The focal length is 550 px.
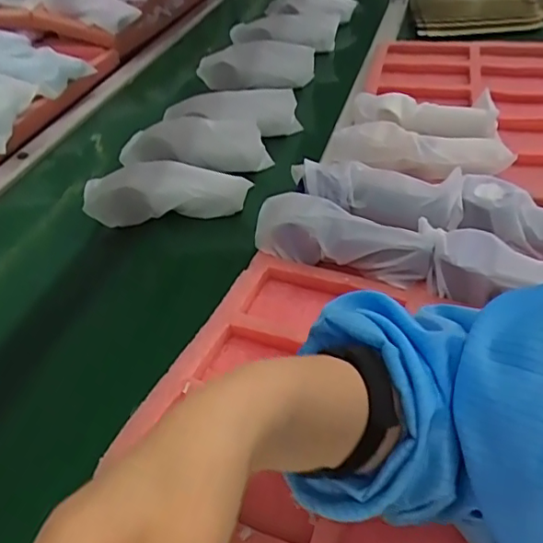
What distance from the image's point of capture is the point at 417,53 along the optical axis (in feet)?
3.070

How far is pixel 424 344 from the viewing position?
0.320m

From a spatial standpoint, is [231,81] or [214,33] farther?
[214,33]

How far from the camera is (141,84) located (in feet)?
3.287

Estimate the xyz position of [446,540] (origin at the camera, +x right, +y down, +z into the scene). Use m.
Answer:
(0.110, 0.169, 0.347)

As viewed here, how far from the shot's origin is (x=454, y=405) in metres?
0.300

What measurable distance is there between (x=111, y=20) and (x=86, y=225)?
0.500 metres

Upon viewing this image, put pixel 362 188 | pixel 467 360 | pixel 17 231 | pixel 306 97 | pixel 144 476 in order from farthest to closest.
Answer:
1. pixel 306 97
2. pixel 17 231
3. pixel 362 188
4. pixel 467 360
5. pixel 144 476

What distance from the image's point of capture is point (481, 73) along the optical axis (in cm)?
86.4

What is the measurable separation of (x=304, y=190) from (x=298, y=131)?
24.5 cm

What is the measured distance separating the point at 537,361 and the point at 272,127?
23.18 inches

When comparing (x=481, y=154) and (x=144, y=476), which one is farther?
(x=481, y=154)

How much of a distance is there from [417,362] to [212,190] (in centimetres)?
38.5

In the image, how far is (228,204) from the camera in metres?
0.651

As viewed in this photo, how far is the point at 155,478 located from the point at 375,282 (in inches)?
13.74

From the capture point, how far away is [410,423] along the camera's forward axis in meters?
0.298

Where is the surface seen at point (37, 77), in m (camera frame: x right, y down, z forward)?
(-0.348, -0.288, 0.823)

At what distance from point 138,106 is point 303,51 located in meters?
0.339

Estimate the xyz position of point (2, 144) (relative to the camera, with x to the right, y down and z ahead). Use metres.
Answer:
(-0.362, -0.171, 0.745)

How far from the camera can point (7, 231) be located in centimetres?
80.5

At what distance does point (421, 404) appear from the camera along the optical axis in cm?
29.9

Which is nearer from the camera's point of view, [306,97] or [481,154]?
[481,154]

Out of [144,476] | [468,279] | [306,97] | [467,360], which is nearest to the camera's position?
[144,476]
